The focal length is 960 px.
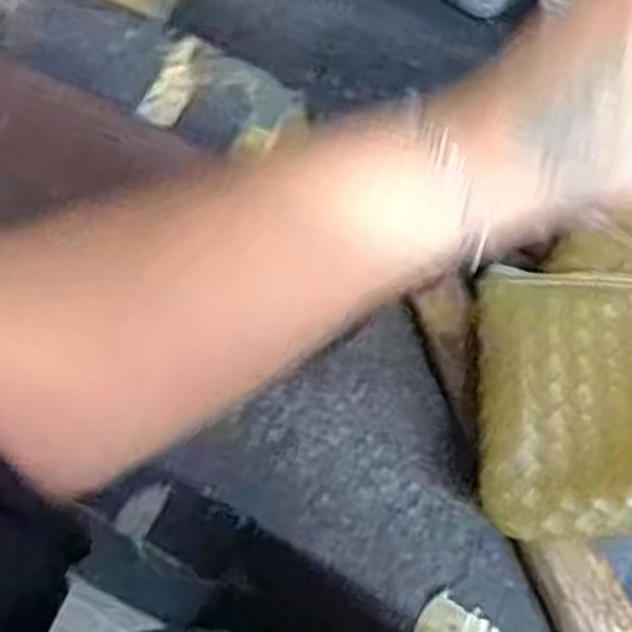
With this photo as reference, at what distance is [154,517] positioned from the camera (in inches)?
18.07

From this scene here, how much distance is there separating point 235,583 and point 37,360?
0.678ft

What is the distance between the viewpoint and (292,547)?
1.463 feet

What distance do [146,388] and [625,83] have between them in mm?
155

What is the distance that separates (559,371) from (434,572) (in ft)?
0.360

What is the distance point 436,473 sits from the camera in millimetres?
444

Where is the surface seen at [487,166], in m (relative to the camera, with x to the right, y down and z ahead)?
(0.046, -0.040, 0.252)

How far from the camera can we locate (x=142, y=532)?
459 mm

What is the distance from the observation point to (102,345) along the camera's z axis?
0.894 feet

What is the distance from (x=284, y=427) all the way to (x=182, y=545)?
66 millimetres

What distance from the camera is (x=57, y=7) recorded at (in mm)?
494

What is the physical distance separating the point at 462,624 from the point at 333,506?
77 mm

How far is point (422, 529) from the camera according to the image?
43.8cm

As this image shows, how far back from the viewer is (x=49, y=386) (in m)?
0.273

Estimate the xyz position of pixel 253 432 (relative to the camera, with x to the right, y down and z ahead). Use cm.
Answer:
(-2.6, 5.3, 46.2)

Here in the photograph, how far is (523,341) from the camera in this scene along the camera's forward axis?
1.281ft

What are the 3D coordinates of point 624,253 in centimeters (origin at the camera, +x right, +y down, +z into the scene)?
(13.8, -2.7, 41.5)

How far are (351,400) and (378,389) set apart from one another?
0.044 feet
